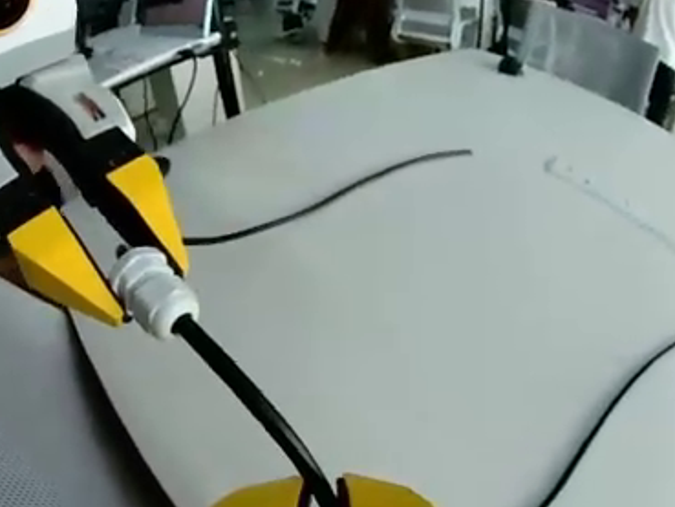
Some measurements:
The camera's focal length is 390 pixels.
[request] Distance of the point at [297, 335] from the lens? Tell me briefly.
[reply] The camera is separated from the point at [297, 335] by 11.5 inches.
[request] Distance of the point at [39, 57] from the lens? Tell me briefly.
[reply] The camera is separated from the point at [39, 57] by 5.0 inches.
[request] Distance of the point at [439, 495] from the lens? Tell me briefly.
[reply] The camera is separated from the point at [439, 495] by 7.9 inches.
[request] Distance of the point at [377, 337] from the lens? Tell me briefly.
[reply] The camera is separated from the point at [377, 337] by 11.4 inches.
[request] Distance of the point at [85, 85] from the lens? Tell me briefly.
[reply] The camera is separated from the point at [85, 85] by 5.6 inches.
